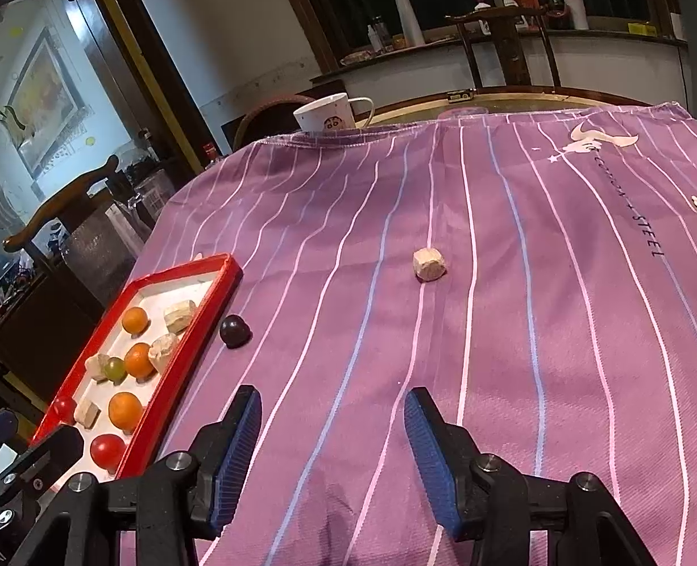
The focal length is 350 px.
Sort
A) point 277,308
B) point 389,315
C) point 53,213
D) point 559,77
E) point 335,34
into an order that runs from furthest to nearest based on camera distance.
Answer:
point 335,34 > point 559,77 > point 53,213 > point 277,308 > point 389,315

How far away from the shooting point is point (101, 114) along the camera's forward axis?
125.3cm

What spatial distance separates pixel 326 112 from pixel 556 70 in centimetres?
123.5

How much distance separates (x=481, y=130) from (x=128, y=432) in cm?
58.9

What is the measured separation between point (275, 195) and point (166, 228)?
0.21 m

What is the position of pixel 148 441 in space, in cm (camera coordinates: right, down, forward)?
(-15.2, 12.0, 21.5)

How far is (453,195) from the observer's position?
350 millimetres

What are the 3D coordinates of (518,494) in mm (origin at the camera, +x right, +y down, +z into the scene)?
(39, 46, 61)

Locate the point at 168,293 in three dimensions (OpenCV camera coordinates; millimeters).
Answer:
(-239, 12, 422)

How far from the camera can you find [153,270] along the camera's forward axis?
50.2 cm

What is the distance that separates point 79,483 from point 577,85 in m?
1.78

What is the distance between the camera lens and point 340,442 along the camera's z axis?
0.19 metres

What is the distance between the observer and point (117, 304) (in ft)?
1.33

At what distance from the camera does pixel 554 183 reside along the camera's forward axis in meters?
0.31

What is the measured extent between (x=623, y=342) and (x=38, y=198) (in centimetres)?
170.0

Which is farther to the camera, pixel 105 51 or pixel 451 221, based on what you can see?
pixel 105 51

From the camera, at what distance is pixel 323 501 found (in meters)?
0.16

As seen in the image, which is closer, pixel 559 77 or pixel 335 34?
pixel 559 77

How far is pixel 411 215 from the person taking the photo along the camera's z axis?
0.35 meters

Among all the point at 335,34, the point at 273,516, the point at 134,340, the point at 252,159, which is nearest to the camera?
the point at 273,516

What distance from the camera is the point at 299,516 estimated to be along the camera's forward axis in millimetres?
160

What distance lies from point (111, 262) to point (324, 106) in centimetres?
65.2
